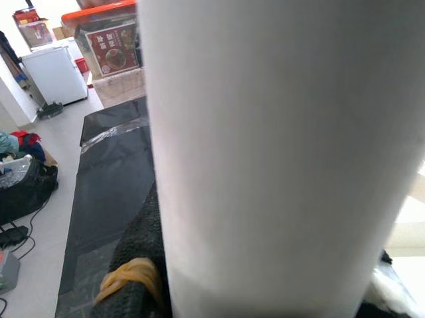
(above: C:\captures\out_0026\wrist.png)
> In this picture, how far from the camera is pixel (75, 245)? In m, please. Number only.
0.334
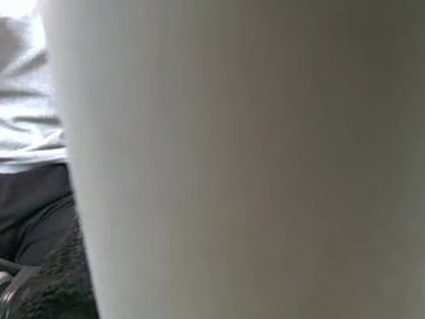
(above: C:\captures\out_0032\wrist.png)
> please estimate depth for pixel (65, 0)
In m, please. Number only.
0.054
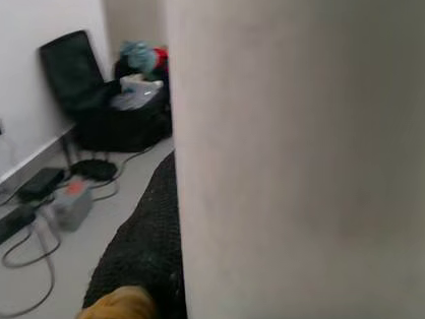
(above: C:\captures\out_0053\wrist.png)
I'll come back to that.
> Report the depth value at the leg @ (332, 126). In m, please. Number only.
0.046
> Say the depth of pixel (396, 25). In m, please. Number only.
0.041
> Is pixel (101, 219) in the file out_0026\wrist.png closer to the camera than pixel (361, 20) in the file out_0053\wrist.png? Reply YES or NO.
NO
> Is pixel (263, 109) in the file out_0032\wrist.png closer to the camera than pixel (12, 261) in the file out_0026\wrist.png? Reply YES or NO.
YES
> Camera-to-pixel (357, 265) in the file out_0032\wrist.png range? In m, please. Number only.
0.056
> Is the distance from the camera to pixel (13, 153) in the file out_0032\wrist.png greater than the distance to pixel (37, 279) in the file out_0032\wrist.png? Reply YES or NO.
YES
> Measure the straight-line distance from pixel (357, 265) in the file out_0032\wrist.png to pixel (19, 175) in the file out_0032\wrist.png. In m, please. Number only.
0.835
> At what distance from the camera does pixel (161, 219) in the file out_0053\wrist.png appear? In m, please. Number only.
0.080
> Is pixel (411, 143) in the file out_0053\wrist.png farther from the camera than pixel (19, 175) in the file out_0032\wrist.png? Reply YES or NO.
NO
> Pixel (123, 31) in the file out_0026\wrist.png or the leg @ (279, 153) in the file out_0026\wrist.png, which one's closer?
leg @ (279, 153) in the file out_0026\wrist.png
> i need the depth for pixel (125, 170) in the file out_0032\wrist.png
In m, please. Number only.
0.058
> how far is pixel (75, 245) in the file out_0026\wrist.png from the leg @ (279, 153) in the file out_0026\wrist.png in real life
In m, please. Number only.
0.359
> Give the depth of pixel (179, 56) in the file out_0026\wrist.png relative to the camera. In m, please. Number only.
0.049
